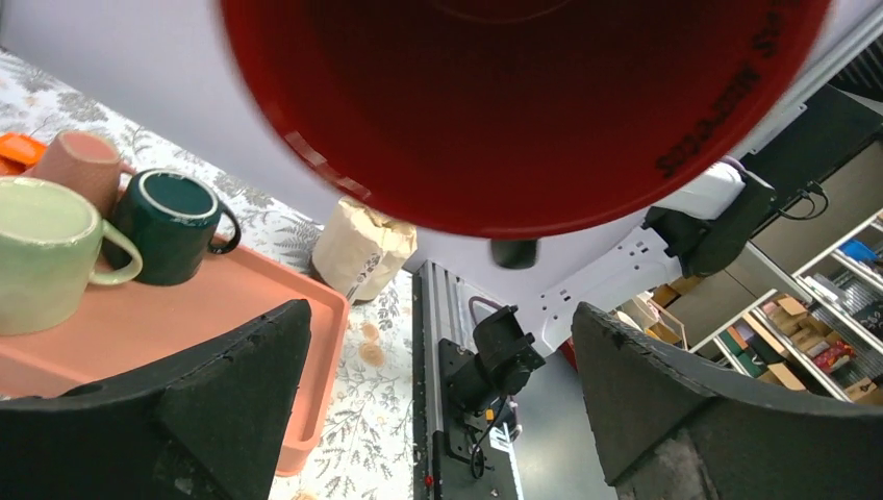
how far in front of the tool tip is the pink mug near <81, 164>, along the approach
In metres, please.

0.22 m.

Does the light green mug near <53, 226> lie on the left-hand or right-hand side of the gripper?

Left.

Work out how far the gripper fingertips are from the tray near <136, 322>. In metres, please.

0.38 m.

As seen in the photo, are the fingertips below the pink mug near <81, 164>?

Yes.

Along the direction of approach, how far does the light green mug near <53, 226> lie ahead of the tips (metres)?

0.14 m.

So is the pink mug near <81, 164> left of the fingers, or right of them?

Left.

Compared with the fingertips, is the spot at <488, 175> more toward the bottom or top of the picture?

Top.

